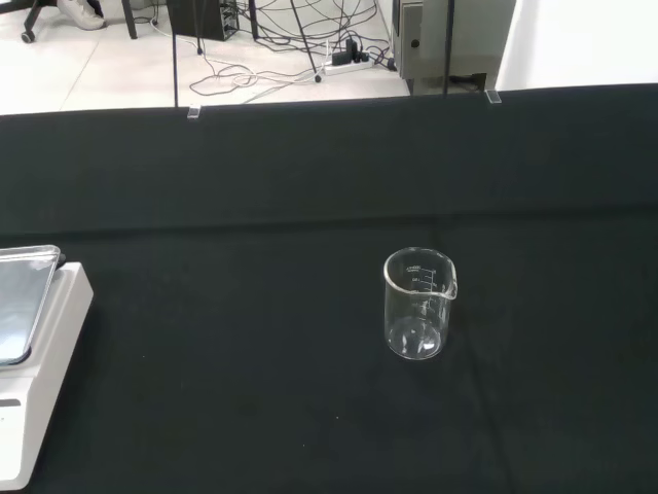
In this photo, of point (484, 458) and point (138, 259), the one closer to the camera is point (484, 458).
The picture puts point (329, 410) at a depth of 0.591 meters.
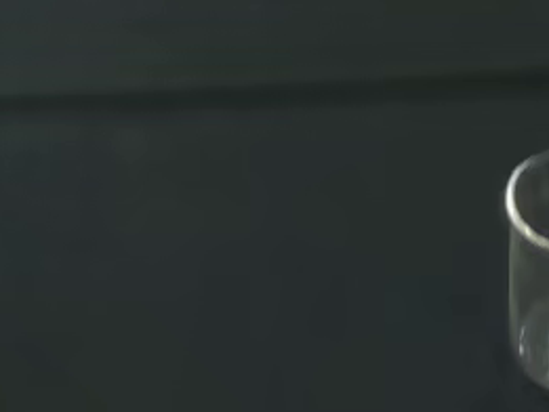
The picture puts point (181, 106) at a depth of 0.748 meters.
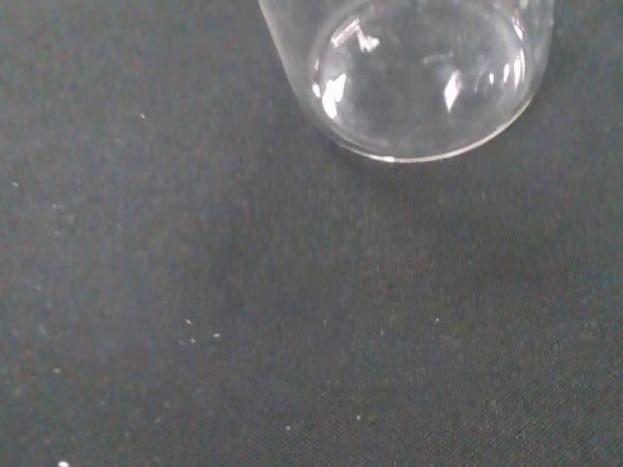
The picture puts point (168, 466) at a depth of 0.162 meters.
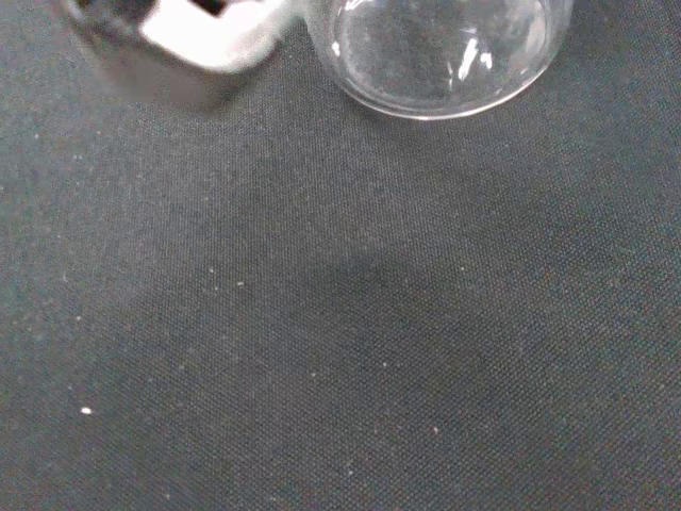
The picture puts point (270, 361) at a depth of 0.145 meters.
